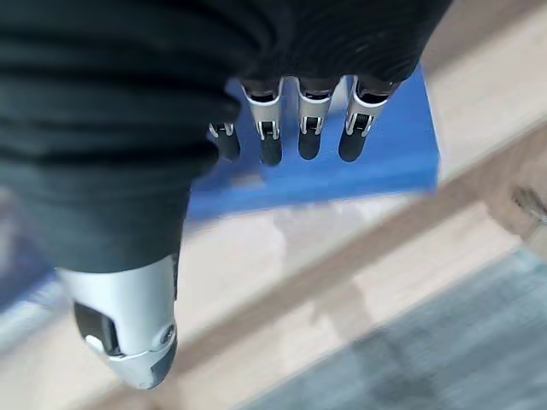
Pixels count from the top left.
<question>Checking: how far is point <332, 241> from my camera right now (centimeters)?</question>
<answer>That's 23.9 cm.</answer>
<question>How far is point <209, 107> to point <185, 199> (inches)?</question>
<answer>It comes to 1.0 in.</answer>
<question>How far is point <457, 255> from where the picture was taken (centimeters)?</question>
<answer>51.1 cm or so.</answer>
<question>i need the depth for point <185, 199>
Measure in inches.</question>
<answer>I'd estimate 2.9 in.</answer>
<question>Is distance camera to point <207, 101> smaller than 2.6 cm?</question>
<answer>Nope</answer>
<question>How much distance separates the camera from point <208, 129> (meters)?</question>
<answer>Depth: 0.066 m.</answer>
